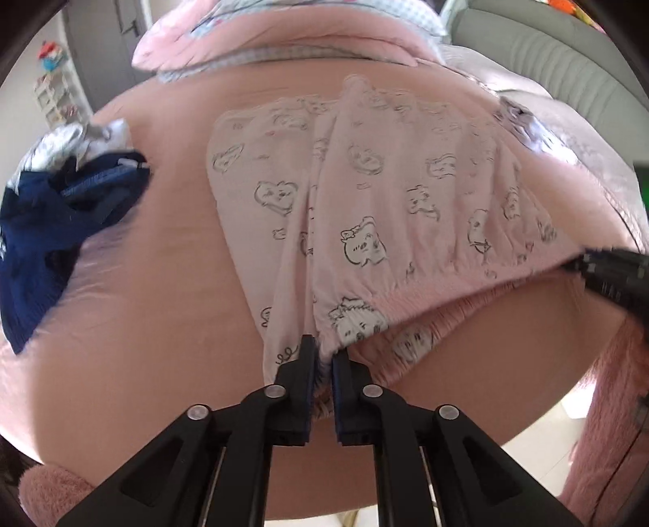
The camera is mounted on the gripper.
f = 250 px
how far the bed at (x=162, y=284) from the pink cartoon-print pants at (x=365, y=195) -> The straight-line distance between the bed at (x=162, y=284) and the pink cartoon-print pants at (x=365, y=195) is 0.157 m.
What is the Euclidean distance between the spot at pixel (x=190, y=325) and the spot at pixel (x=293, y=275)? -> Measured in 3D, the distance from the spot at pixel (x=190, y=325) to the spot at pixel (x=293, y=275) is 0.073 m.
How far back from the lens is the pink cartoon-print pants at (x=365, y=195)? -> Along the camera's viewing axis, the pink cartoon-print pants at (x=365, y=195) is 0.164 m out.
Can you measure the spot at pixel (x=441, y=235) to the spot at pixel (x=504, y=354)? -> The distance separating the spot at pixel (x=441, y=235) and the spot at pixel (x=504, y=354) is roughly 0.093 m.
